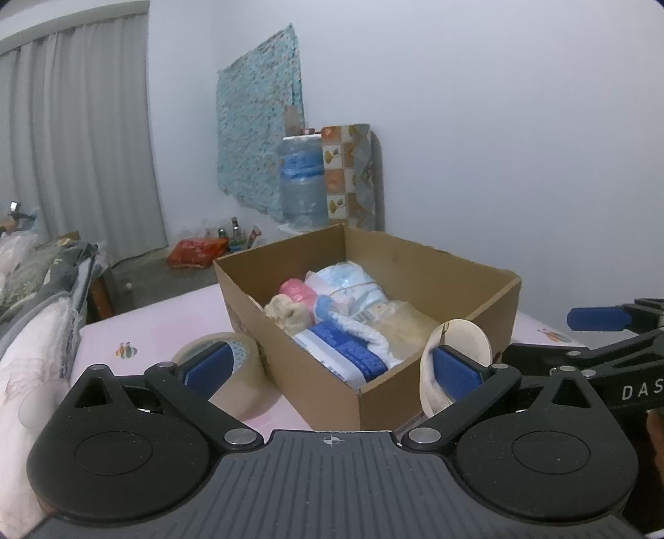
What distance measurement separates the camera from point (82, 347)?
0.409 m

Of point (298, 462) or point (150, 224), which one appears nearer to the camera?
point (298, 462)

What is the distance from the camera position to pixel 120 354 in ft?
1.260

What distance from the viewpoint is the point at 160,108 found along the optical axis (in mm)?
2103

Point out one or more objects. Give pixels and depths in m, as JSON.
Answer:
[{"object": "pink tablecloth", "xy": [166, 324], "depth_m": 0.470}]

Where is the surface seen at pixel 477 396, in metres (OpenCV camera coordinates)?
(0.038, 0.032, 0.070)

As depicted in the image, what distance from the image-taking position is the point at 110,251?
2310mm

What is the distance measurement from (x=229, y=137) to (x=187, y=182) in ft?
2.009

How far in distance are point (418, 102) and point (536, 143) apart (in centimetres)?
44.3

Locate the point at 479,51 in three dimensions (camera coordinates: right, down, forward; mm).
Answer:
(446, -672, 684)

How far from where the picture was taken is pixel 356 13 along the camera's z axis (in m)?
0.956

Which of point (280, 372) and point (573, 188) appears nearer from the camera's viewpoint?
point (280, 372)

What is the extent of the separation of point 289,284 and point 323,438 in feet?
1.325

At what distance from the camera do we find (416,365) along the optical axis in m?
0.185

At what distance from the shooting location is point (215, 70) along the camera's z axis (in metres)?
2.155

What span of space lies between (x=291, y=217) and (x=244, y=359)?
1.115 meters

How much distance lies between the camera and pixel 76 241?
88.2 cm

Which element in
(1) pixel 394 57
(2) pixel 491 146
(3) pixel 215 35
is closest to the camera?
(2) pixel 491 146
